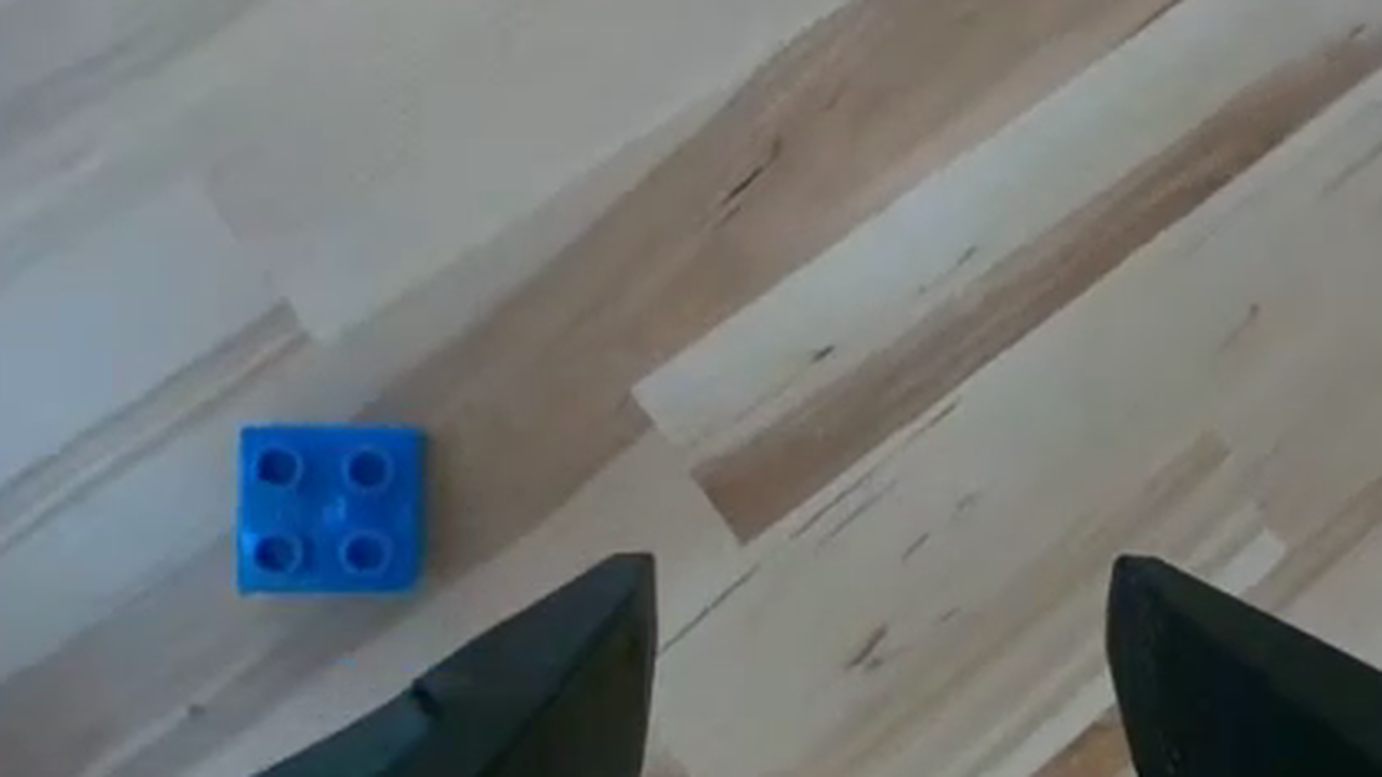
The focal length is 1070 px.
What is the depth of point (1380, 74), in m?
0.28
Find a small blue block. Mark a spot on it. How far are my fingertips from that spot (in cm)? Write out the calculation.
Where the fingertips would meet: at (902, 611), depth: about 11.0 cm
Small blue block: at (330, 479), depth: about 20.0 cm
Forward = object depth - fingertip depth = 20.0 - 11.0 = 9.0 cm
Right of the fingertips: about -9.9 cm
Down from the fingertips: about -0.9 cm
Straight-line distance = sqrt(forward^2 + right^2 + down^2) = sqrt(9.0^2 + (-9.9)^2 + (-0.9)^2) = 13.4 cm
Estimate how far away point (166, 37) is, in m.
0.21
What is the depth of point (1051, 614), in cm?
25.5
